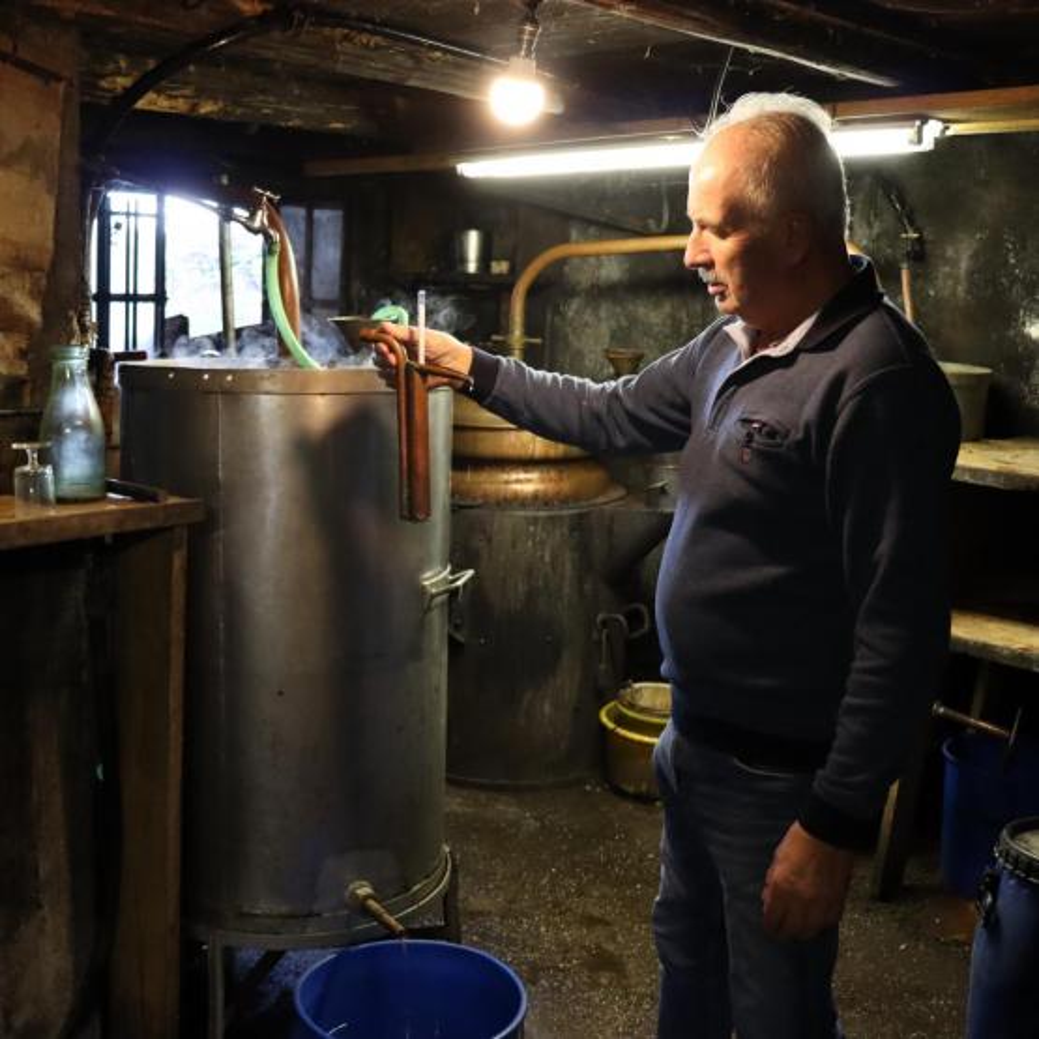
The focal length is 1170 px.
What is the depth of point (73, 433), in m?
2.822
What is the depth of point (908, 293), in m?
5.262
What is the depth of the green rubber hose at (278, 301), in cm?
323.2
